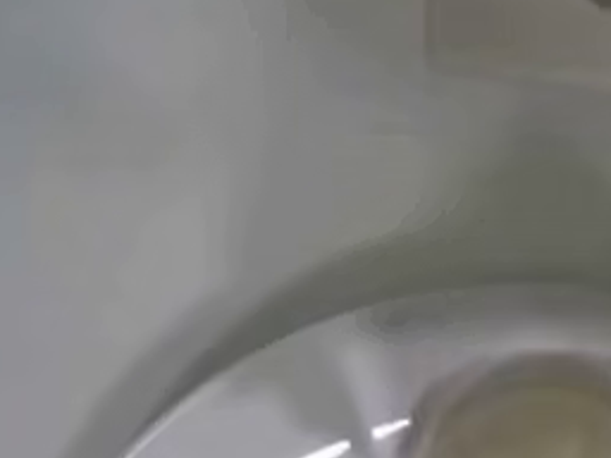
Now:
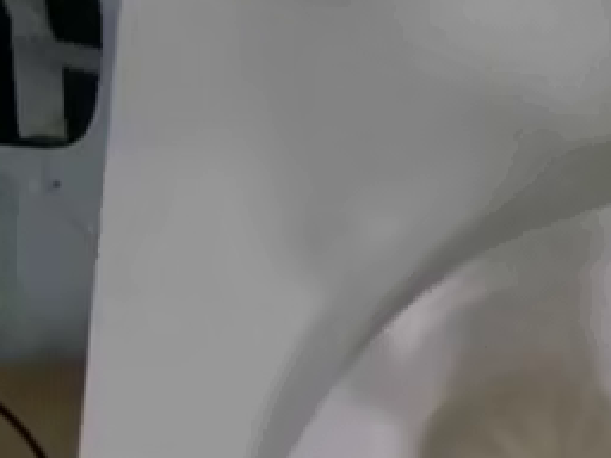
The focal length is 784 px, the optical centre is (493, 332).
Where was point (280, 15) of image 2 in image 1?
[5, 121]
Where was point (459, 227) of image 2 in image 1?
[220, 338]
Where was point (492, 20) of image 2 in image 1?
[240, 105]
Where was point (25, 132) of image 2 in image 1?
out of view
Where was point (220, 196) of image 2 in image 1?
out of view
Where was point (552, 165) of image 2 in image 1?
[318, 260]
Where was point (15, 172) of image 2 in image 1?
out of view
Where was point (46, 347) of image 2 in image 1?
out of view
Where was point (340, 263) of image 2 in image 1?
[92, 388]
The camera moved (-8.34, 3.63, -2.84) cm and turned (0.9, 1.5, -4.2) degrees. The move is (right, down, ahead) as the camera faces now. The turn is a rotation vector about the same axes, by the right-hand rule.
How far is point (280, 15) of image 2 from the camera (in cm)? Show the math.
Match in image 1: (5, 121)
Lens distortion: small
Without the rotation = (5, 121) rotated by (-0.9, -1.5, 4.2) degrees = (-5, 94)
Shift in x = -5 - 280 = -285 px
Pixels from centre = -5 - 493 = -498 px
Depth = (focal length · move right - pixels from centre · move ahead) / shift = (784 · (-8.34) - (-498) · (-2.84)) / (-285) = (-6538.56 - 1414.32) / (-285) = -7952.88 / (-285) = 27.9 cm
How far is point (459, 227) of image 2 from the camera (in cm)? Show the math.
Match in image 1: (220, 338)
Lens distortion: small
Without the rotation = (220, 338) rotated by (-0.9, -1.5, 4.2) degrees = (197, 329)
Shift in x = 197 - 459 = -262 px
Pixels from centre = 197 - 493 = -296 px
Depth = (focal length · move right - pixels from centre · move ahead) / shift = (784 · (-8.34) - (-296) · (-2.84)) / (-262) = (-6538.56 - 840.64) / (-262) = -7379.2 / (-262) = 28.2 cm
